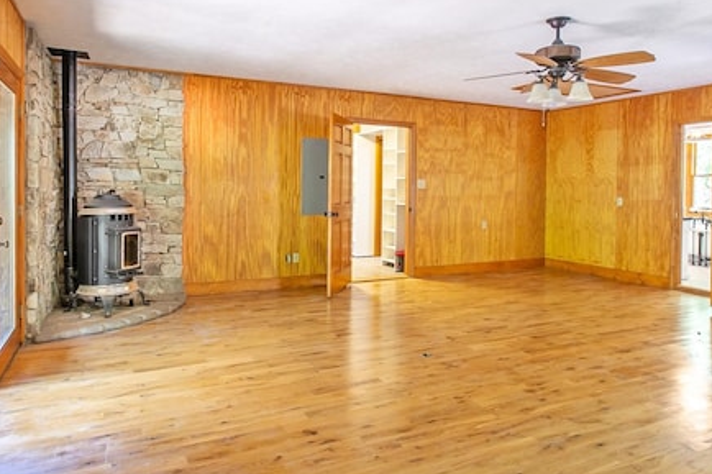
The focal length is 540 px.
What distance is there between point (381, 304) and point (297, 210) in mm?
1676

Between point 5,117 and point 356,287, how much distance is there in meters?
4.12

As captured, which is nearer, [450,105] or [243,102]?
[243,102]

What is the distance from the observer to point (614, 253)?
7.52 m

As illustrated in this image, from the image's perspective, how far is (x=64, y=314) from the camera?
4842mm

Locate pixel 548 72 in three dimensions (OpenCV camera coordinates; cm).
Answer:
(149, -127, 405)

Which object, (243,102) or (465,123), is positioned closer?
(243,102)

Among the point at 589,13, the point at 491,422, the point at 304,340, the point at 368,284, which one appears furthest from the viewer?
the point at 368,284

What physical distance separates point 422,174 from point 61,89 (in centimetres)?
448

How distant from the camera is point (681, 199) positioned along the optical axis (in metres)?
6.67

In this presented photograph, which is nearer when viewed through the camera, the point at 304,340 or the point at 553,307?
the point at 304,340

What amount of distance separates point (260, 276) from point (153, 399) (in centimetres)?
328

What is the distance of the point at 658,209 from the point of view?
6.89 meters

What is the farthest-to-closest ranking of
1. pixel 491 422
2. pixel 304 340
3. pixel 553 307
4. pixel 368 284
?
pixel 368 284, pixel 553 307, pixel 304 340, pixel 491 422

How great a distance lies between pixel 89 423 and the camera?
293 cm

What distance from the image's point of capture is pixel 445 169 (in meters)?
7.64

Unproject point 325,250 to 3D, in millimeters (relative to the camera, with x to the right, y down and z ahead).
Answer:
(-385, 160, 6870)

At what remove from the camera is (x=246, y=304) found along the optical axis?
18.8ft

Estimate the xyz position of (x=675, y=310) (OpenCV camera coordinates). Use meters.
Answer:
(3.33, 0.76, 5.58)

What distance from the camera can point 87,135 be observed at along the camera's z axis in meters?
5.61

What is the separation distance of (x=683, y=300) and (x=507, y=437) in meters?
4.40

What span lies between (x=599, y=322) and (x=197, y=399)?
147 inches

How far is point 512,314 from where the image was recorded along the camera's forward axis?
5.38 m
